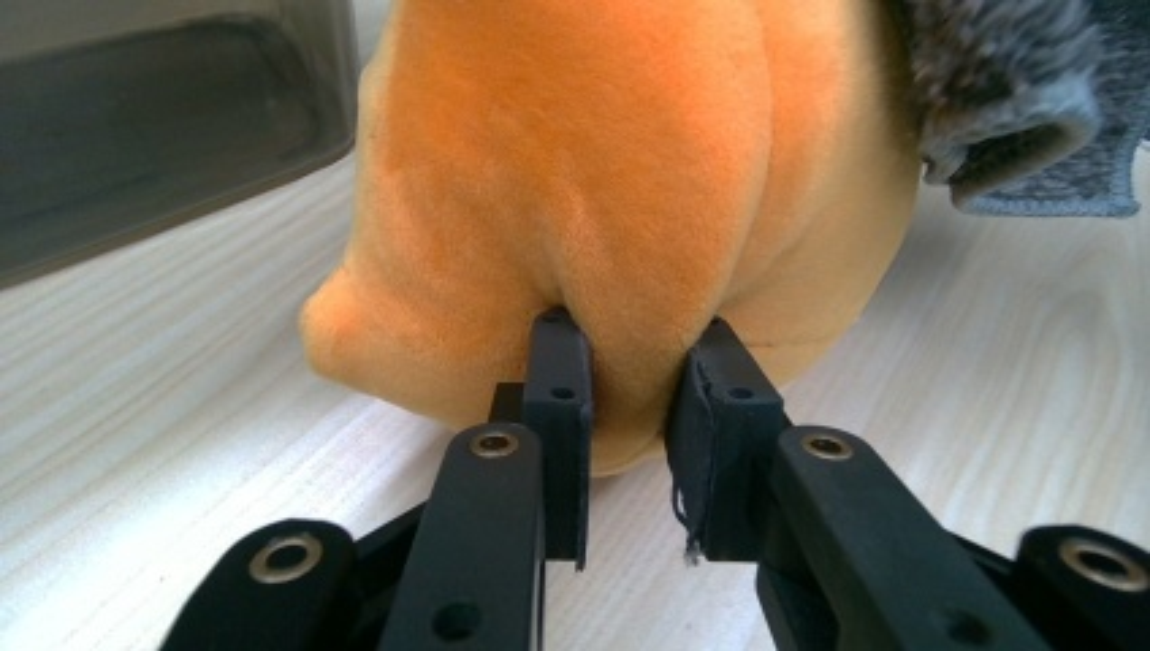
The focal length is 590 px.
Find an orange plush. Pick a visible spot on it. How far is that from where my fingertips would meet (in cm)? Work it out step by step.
Where the fingertips would meet: pixel (625, 364), depth: about 11.4 cm
Orange plush: pixel (641, 155), depth: about 8.3 cm
Forward = object depth - fingertip depth = 8.3 - 11.4 = -3.1 cm
Right of the fingertips: about 0.0 cm
Down from the fingertips: about -3.1 cm
Total distance = sqrt(forward^2 + right^2 + down^2) = sqrt((-3.1)^2 + 0.0^2 + (-3.1)^2) = 4.4 cm
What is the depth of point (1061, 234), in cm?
24.4
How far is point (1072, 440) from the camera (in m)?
0.186
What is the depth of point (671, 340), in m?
0.094
